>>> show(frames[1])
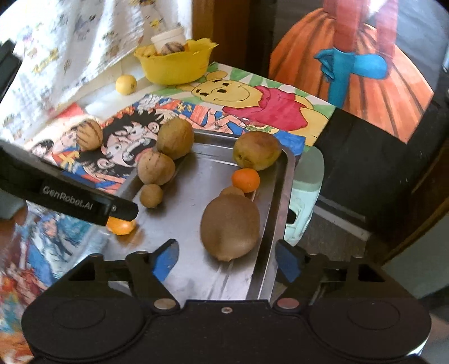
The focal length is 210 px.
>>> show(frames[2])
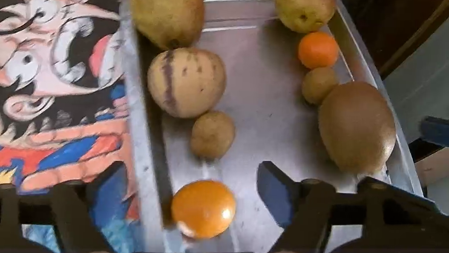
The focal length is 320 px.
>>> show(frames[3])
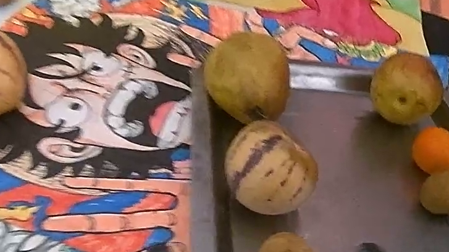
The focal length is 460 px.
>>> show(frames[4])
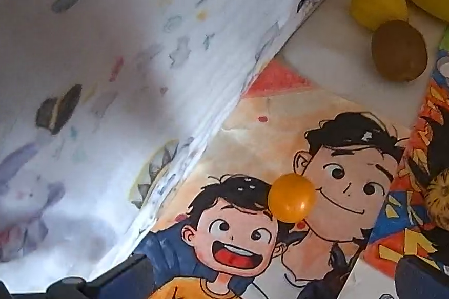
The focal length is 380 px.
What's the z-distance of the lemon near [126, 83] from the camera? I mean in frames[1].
About 41.9 cm
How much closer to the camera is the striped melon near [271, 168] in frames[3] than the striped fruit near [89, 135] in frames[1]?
6.7 cm
